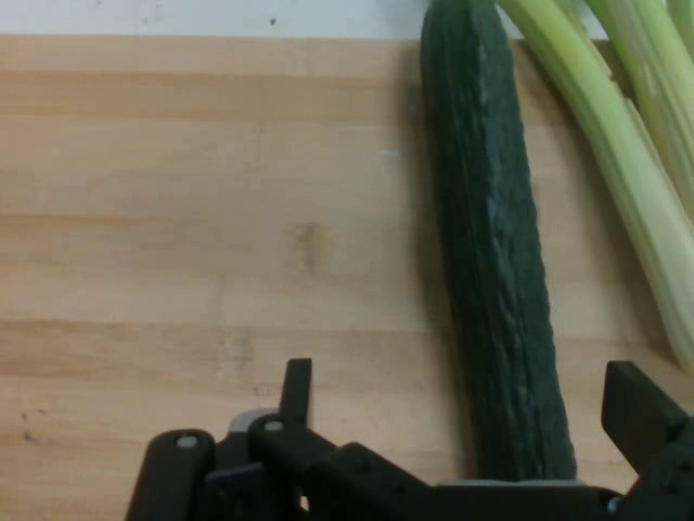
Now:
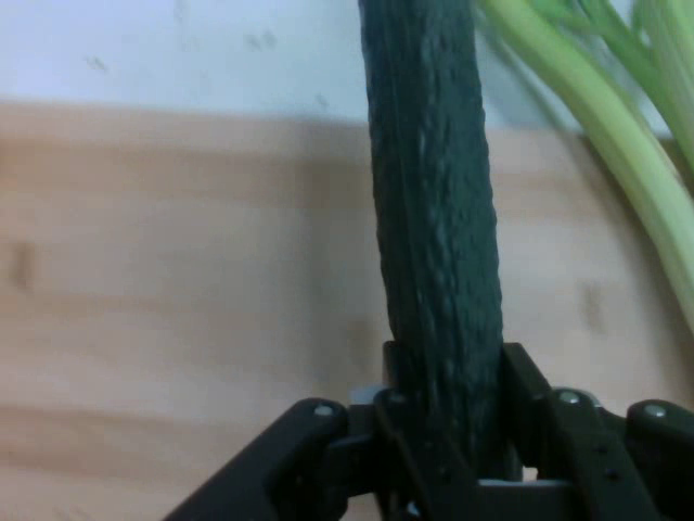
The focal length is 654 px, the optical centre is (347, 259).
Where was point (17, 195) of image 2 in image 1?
out of view
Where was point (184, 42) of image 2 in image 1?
out of view
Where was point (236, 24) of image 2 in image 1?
out of view
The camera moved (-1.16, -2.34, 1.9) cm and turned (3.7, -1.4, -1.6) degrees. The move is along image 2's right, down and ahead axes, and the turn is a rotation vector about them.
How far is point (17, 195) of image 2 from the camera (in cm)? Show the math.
Same point in image 1: out of view, so can't triangulate
Estimated depth ≈ 30.3 cm
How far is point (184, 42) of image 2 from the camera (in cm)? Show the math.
Same point in image 1: out of view, so can't triangulate
Estimated depth ≈ 33.1 cm
